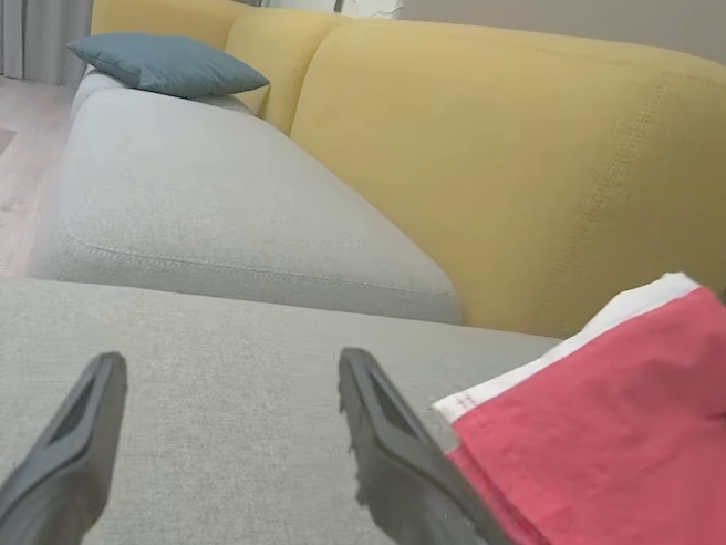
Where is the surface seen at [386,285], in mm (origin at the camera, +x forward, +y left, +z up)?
(717, -27, -17)

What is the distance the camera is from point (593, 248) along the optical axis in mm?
737

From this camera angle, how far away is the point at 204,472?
24.8 cm

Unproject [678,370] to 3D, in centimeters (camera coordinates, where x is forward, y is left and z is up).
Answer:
(31.2, -15.7, -5.1)

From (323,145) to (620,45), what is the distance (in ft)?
2.401

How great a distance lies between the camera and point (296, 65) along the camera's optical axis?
1.695 metres

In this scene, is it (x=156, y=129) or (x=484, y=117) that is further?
(x=156, y=129)

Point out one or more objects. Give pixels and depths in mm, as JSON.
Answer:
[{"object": "blue pillow", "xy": [166, 64], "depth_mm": 1529}, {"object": "garment", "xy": [649, 495], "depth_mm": 291}]

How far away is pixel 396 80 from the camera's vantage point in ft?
3.773

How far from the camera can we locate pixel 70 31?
308.1cm

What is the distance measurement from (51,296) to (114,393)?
333mm

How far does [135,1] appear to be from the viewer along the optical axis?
245.1cm

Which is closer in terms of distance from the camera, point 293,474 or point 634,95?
point 293,474

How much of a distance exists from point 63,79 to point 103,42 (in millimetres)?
1963

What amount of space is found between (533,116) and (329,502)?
0.671 metres

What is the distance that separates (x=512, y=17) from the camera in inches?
54.00

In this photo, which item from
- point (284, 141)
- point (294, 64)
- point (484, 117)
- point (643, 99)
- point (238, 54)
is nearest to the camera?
point (643, 99)

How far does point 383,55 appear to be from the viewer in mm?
1227
